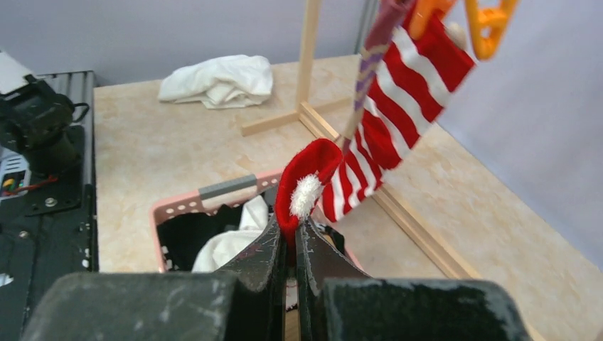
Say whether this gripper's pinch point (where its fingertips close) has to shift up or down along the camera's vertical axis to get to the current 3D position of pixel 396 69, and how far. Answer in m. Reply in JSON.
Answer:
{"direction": "up", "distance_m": 0.100}

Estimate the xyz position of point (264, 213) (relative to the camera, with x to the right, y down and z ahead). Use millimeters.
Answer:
(-52, 56, 425)

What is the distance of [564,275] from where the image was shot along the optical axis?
47.7 centimetres

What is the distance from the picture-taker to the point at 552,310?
17.21 inches

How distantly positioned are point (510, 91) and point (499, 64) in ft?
0.190

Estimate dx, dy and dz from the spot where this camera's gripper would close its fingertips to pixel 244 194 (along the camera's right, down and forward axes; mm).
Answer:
(-77, 10, 290)

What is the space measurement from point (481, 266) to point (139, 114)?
0.683m

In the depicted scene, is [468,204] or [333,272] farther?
[468,204]

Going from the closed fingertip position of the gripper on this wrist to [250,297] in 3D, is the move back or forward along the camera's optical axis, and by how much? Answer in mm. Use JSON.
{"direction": "back", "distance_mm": 107}

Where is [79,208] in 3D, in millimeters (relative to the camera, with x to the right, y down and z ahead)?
(-338, 54, 462)

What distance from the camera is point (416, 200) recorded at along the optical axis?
55.1cm

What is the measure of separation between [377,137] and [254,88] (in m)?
0.440

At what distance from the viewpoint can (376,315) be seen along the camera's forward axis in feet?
0.100

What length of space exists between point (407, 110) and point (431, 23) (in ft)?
0.210

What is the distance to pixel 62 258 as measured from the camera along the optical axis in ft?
1.335

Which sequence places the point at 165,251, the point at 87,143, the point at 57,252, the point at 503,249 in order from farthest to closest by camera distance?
the point at 87,143
the point at 503,249
the point at 57,252
the point at 165,251

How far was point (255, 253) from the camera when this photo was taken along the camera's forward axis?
8.9cm

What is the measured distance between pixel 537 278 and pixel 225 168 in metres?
0.537

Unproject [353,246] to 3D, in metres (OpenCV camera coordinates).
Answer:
(0.079, 0.114, 0.472)

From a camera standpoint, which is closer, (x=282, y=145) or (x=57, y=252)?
(x=57, y=252)

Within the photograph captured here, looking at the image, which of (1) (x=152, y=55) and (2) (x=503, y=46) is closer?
(2) (x=503, y=46)

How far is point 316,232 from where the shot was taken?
107mm

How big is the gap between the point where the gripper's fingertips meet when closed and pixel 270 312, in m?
0.102

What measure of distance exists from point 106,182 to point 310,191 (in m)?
0.502

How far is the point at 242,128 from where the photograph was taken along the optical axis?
0.606 meters

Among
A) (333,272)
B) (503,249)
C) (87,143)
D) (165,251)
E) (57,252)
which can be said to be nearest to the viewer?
(333,272)

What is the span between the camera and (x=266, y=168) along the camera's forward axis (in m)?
0.563
